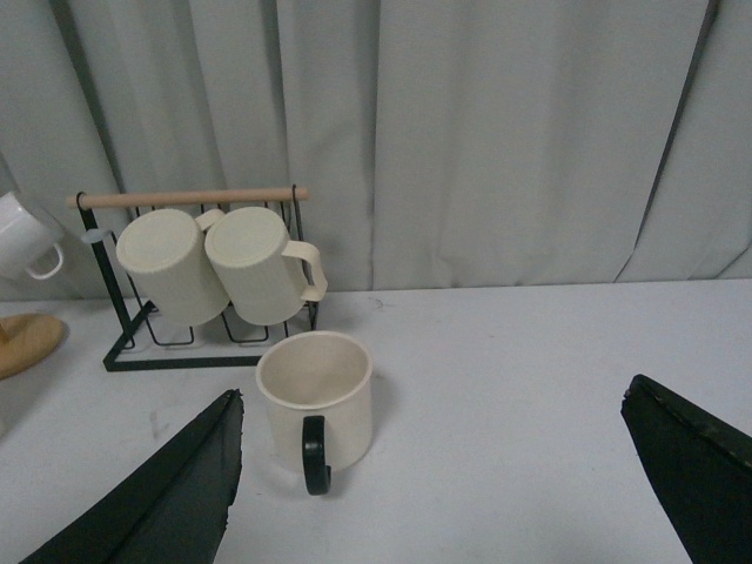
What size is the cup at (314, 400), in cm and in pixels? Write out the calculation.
Physical size: about 13.7 cm
Edge pixels: (314, 331), (314, 494)
Size in pixels = 494 - 331 = 163 px
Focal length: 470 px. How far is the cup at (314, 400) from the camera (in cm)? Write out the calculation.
Depth = focal length * physical size / size in pixels = 470 * 13.7 / 163 = 39.5 cm
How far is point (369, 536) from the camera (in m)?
0.34
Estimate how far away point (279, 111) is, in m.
0.47
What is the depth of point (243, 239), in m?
0.42
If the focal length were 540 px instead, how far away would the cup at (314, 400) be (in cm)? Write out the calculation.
Depth = focal length * physical size / size in pixels = 540 * 13.7 / 163 = 45.4 cm
